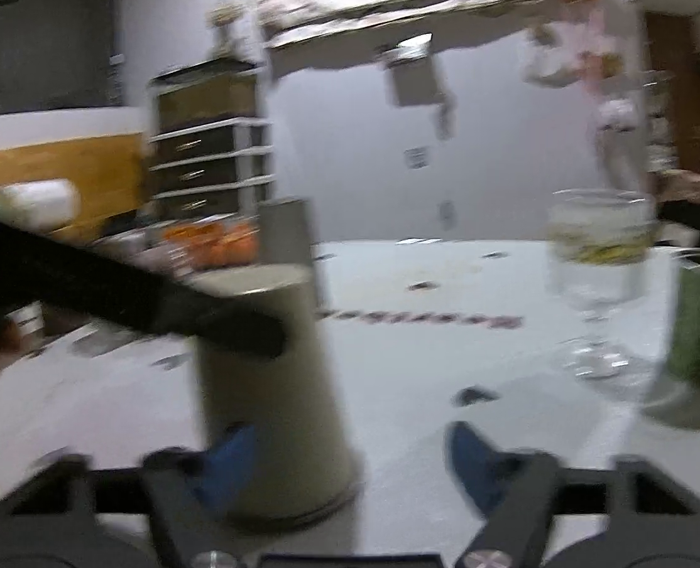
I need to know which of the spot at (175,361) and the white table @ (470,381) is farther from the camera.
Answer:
spot at (175,361)
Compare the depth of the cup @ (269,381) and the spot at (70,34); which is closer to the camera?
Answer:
cup @ (269,381)
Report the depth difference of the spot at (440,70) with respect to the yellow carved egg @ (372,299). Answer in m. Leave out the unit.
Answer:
can't see any yellow carved egg
